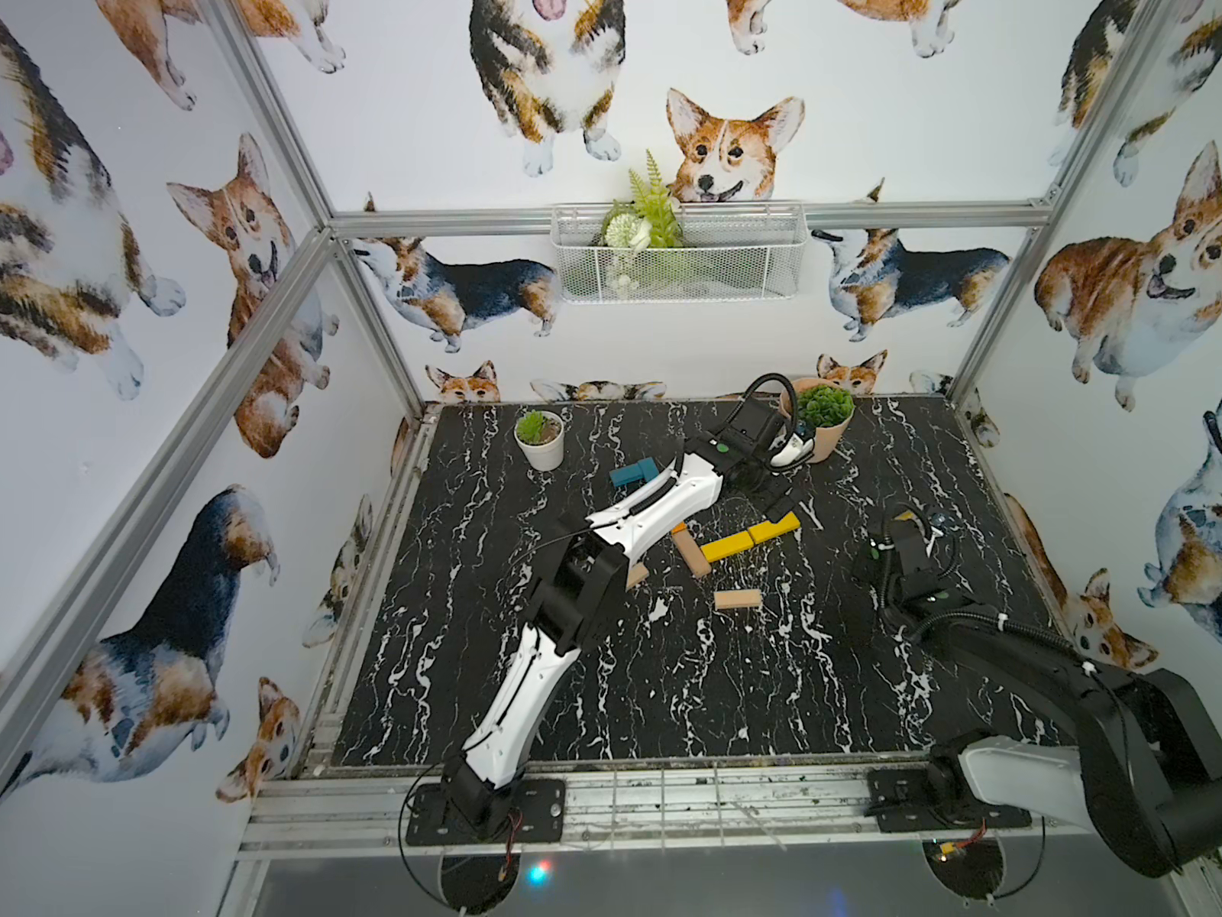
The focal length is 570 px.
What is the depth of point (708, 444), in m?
0.729
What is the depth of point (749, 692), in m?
0.853
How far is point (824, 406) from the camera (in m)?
1.058
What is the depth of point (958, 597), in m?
0.659
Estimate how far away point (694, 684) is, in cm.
86.2
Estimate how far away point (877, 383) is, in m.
1.262
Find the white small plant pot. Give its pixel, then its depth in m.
(541, 436), 1.067 m
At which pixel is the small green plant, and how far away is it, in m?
(531, 424), 1.053 m
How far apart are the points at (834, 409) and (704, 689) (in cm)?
54.0
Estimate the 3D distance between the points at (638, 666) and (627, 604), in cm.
10.3
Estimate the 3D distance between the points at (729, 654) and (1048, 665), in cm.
47.1
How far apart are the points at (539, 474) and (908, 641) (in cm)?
72.4
